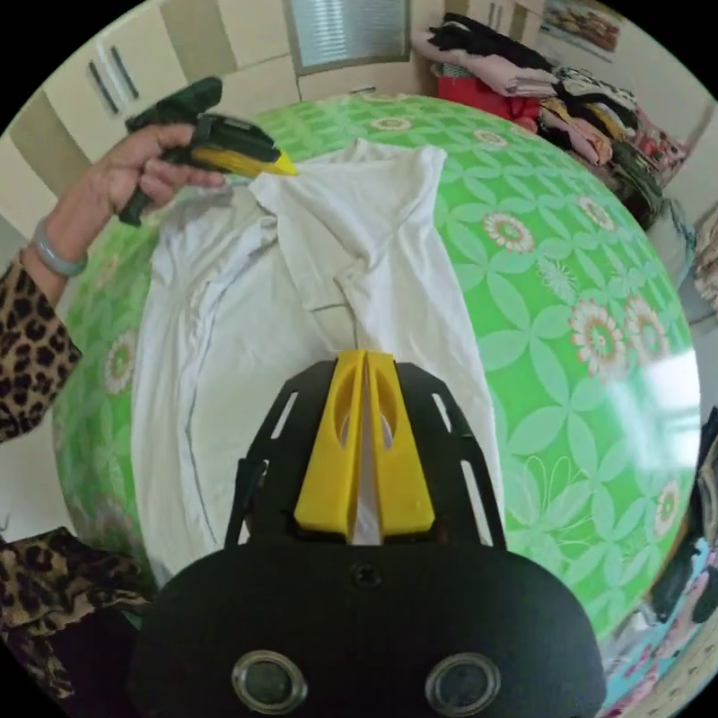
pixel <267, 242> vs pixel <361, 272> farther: pixel <267, 242>
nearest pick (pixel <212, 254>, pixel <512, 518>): pixel <512, 518>
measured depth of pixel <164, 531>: 18cm
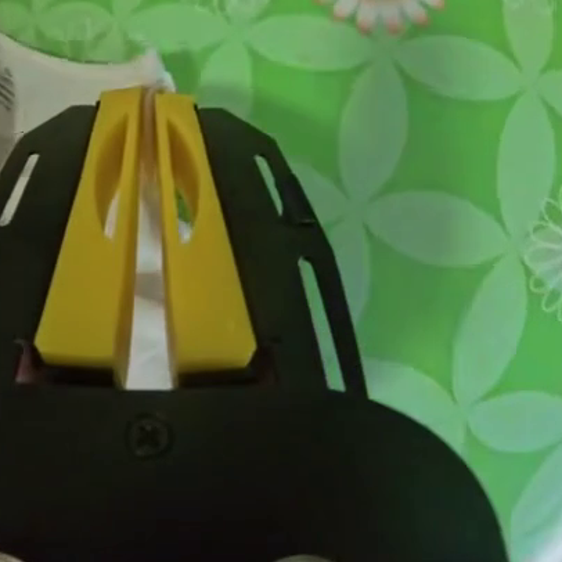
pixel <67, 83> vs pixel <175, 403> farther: pixel <67, 83>
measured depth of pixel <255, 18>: 19cm
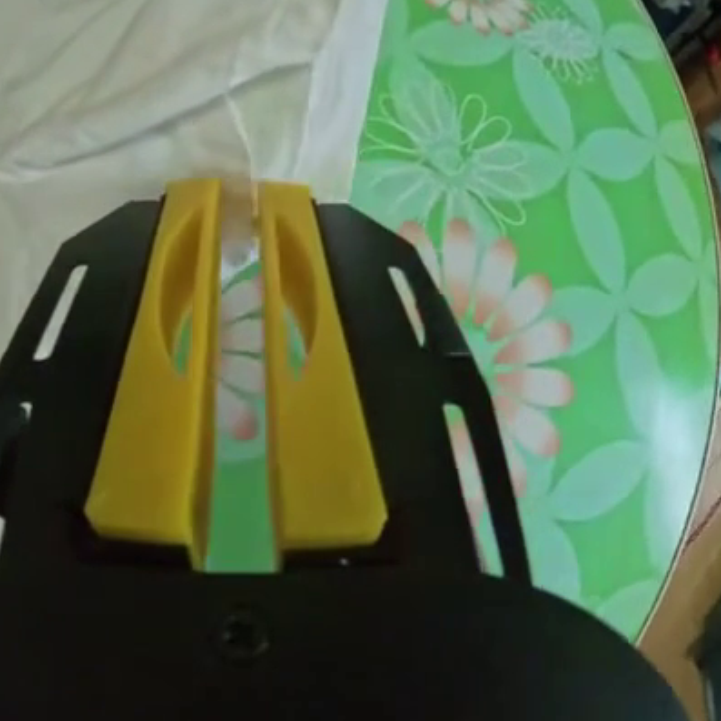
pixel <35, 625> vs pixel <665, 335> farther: pixel <665, 335>
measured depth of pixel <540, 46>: 26cm
